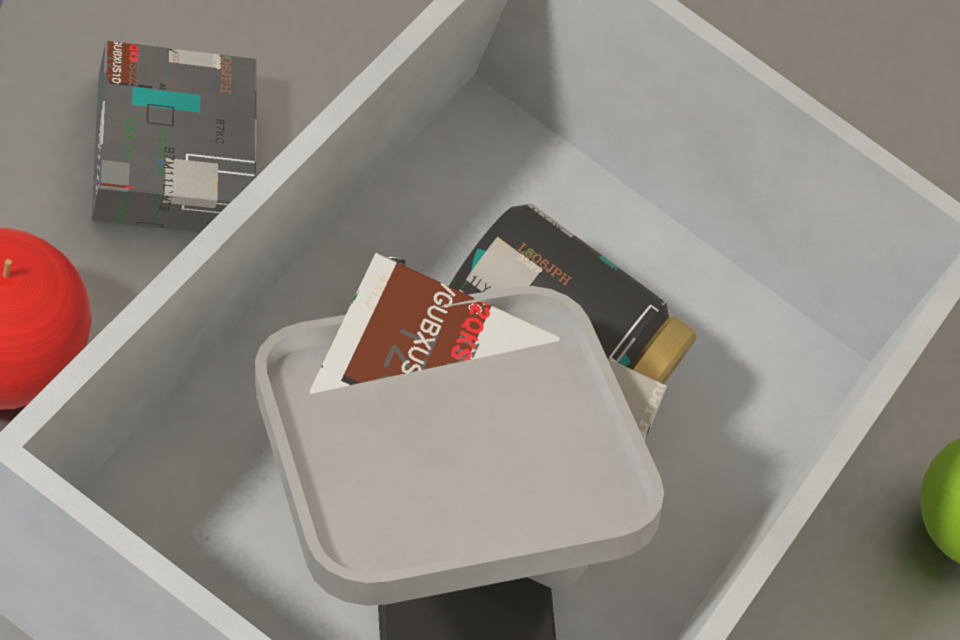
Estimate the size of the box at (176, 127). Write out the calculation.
Actual size: about 8.6 cm
Opposite edges: (166, 227), (185, 50)
Size in the image = sqrt((185 - 166)^2 + (227 - 50)^2) = 178 px
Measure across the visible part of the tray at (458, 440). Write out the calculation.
Actual size: about 14.1 cm
Opposite edges: (280, 475), (628, 407)
Size in the image = sqrt((628 - 280)^2 + (475 - 407)^2) = 355 px
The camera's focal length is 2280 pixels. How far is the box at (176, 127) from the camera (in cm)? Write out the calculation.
Distance from the camera = focal length * actual size / size in the image = 2280 * 8.6 / 178 = 110.2 cm
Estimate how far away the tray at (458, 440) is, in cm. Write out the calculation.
Distance from the camera = focal length * actual size / size in the image = 2280 * 14.1 / 355 = 90.6 cm
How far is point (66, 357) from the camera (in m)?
0.944
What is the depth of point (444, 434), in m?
0.902
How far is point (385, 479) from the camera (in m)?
0.884
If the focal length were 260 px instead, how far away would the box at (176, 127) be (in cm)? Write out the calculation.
Distance from the camera = focal length * actual size / size in the image = 260 * 8.6 / 178 = 12.6 cm
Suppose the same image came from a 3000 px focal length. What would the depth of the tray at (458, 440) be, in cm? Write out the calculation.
Distance from the camera = focal length * actual size / size in the image = 3000 * 14.1 / 355 = 119.2 cm
